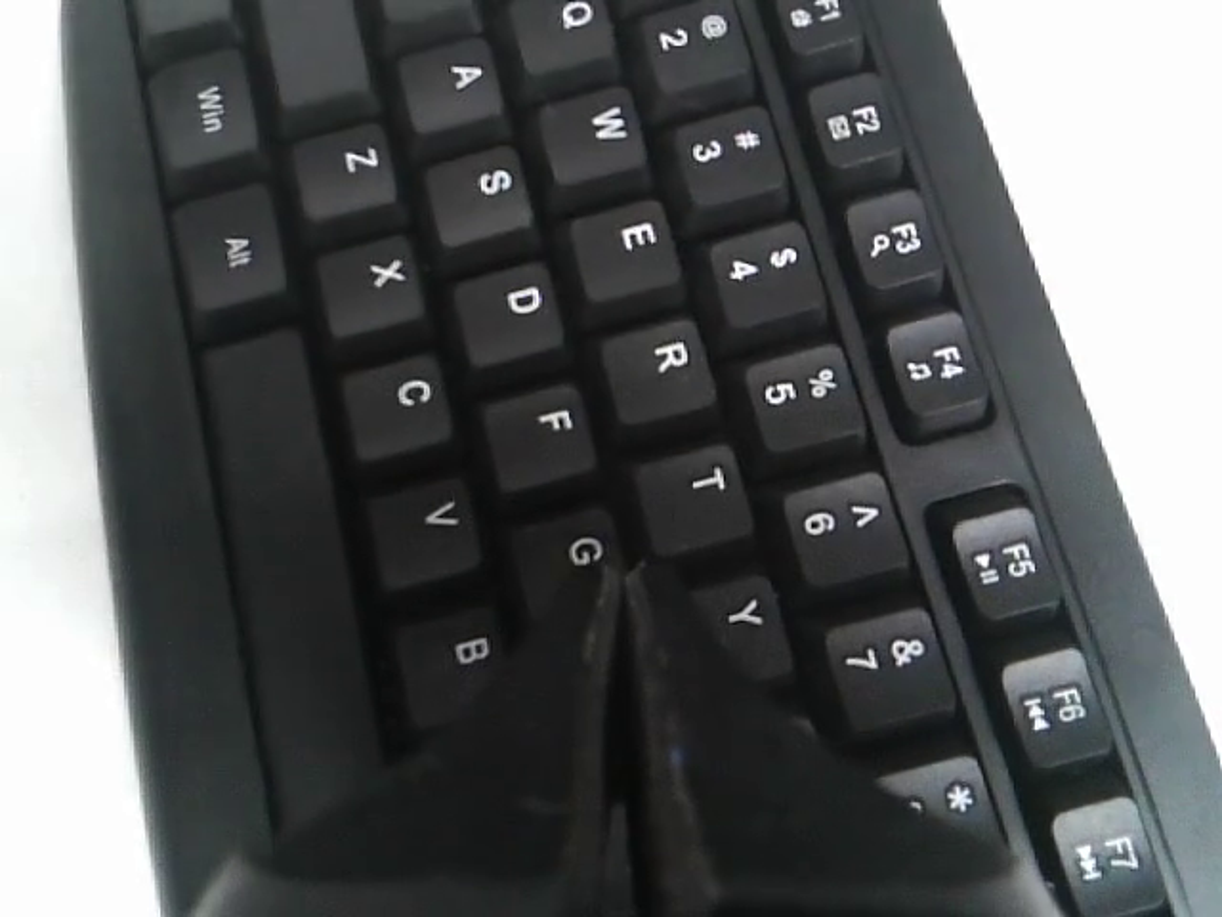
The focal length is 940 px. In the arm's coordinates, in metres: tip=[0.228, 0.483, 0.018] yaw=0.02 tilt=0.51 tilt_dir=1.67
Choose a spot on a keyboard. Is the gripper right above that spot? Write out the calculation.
Keyboard: pixel (485, 300)
Where the gripper would land: (622, 676)
Gap right in the image ≈ -0.021 m
Gap up in the image ≈ 0.053 m
Image right, in the arm's axes = (cos(yaw), sin(yaw)) = (cos(0.02), sin(0.02)) = (1.000, 0.020)
Image up, in the arm's axes = (-sin(yaw), cos(yaw)) = (-0.020, 1.000)
Move = gap right · image right + gap up · image up = -0.021 · (1.000, 0.020) + 0.053 · (-0.020, 1.000) = (-0.022, 0.053) m
Goal = tip + move = (0.228, 0.483) + (-0.022, 0.053) = (0.206, 0.536) m
Distance to move = √((-0.022)² + 0.053²) = 0.057 m
Lined up (within 0.02 m)? 0.057 ≥ 0.02, so no
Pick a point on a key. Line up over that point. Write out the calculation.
Key: pixel (201, 104)
Where the gripper would land: (622, 676)
Gap right in the image ≈ -0.067 m
Gap up in the image ≈ 0.085 m
Image right, in the arm's axes = (cos(yaw), sin(yaw)) = (cos(0.02), sin(0.02)) = (1.000, 0.020)
Image up, in the arm's axes = (-sin(yaw), cos(yaw)) = (-0.020, 1.000)
Move = gap right · image right + gap up · image up = -0.067 · (1.000, 0.020) + 0.085 · (-0.020, 1.000) = (-0.069, 0.084) m
Goal = tip + move = (0.228, 0.483) + (-0.069, 0.084) = (0.159, 0.567) m
Distance to move = √((-0.069)² + 0.084²) = 0.109 m
Lined up already (within 0.02 m)? 0.109 ≥ 0.02, so no
